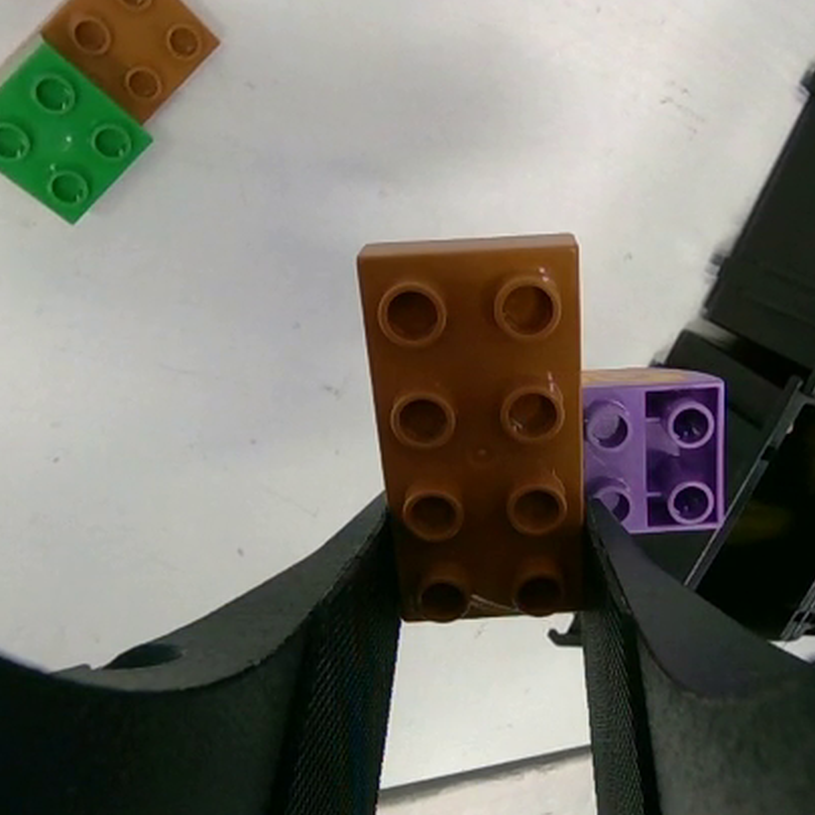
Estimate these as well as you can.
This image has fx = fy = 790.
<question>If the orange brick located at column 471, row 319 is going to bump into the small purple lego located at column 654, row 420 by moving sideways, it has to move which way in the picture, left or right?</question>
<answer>Right.</answer>
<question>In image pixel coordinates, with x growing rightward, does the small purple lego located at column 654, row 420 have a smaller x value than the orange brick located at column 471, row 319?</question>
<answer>No.</answer>
